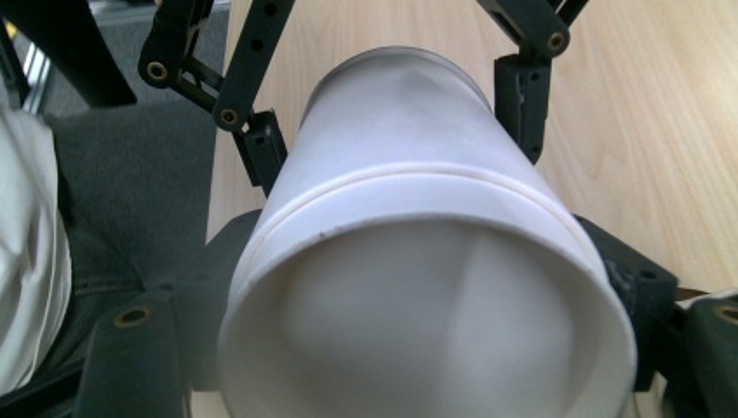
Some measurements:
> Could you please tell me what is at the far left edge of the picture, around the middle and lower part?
White fabric
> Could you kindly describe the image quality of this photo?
The photo is a little soft and grainy, but the main things in it are still easy to make out.
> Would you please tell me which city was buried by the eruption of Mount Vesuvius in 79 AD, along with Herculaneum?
Pompeii was buried by the eruption of Mount Vesuvius in 79 AD.
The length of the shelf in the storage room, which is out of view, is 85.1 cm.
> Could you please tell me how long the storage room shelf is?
The storage room shelf is 85.1 cm long.
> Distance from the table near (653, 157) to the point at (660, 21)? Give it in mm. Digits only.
118
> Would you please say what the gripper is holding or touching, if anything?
The gripper is holding a white cup-like container with its open end facing the camera.
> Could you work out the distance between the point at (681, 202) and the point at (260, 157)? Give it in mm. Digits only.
240
